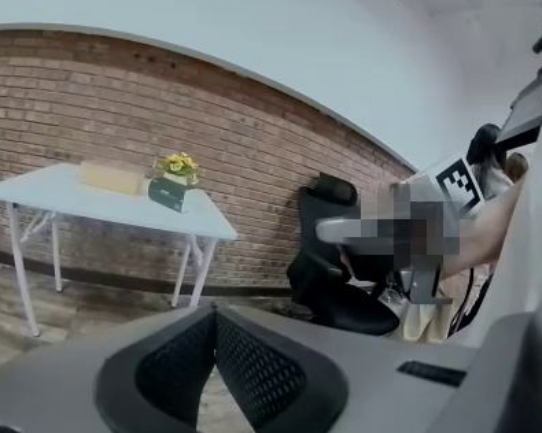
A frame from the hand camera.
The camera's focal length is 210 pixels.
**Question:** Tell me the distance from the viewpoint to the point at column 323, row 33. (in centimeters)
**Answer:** 101.6 centimeters.

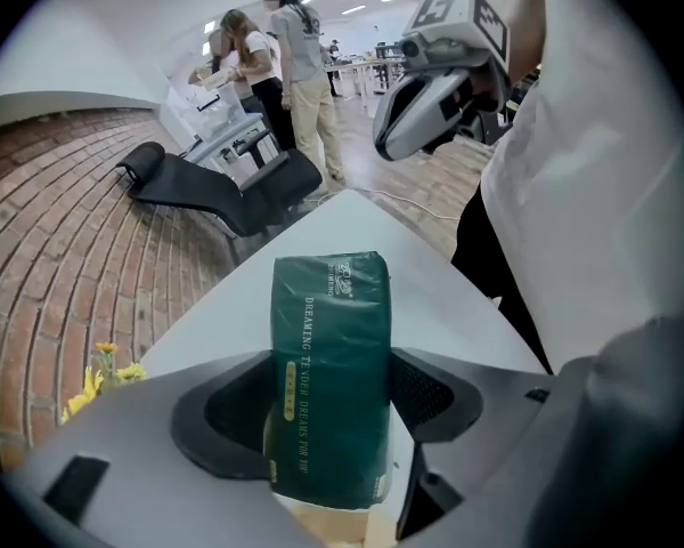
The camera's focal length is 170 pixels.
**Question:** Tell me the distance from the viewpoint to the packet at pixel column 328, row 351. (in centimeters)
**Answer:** 9.5 centimeters.

